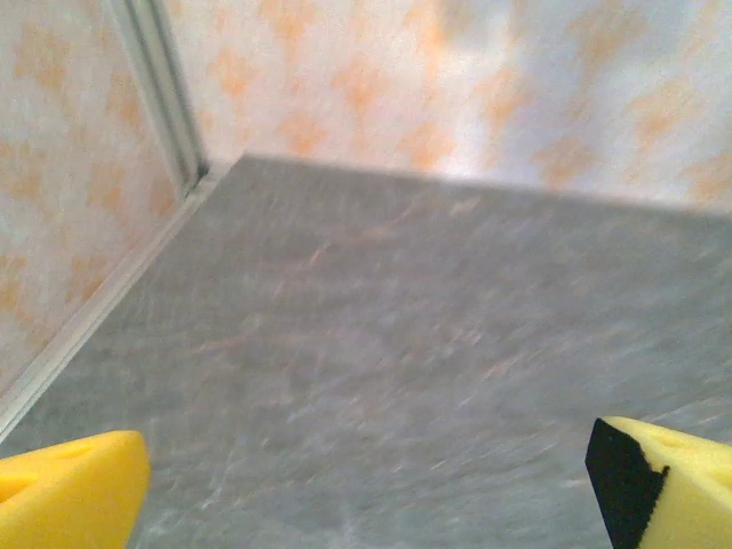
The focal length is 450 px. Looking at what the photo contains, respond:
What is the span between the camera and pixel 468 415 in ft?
0.992

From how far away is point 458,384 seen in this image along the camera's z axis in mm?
319

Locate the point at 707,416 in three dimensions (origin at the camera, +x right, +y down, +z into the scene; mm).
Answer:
(232, 94, 298)

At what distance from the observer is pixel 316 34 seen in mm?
432

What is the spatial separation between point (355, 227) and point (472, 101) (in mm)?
170

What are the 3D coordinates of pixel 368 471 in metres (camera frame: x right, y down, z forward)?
(0.005, 0.121, 0.277)

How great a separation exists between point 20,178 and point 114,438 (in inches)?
14.57

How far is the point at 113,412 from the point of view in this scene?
309 mm

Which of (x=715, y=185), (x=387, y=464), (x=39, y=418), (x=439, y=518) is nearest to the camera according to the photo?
(x=439, y=518)

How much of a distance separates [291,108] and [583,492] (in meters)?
0.439

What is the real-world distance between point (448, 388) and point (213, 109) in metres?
0.408

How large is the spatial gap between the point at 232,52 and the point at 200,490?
0.412m

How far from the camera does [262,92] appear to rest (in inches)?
19.18

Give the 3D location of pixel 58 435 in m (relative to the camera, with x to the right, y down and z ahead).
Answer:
(-0.200, 0.106, 0.296)

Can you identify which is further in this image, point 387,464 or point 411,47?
point 411,47

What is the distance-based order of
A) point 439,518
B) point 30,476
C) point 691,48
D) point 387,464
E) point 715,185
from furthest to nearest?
1. point 715,185
2. point 691,48
3. point 387,464
4. point 439,518
5. point 30,476

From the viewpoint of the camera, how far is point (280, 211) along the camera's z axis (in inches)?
18.38

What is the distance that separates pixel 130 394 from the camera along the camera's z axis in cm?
31.8

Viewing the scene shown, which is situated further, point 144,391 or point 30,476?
point 144,391

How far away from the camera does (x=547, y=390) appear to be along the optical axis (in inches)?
12.36

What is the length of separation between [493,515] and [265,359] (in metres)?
0.184

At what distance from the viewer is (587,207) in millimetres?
462

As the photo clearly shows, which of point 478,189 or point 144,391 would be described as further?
point 478,189
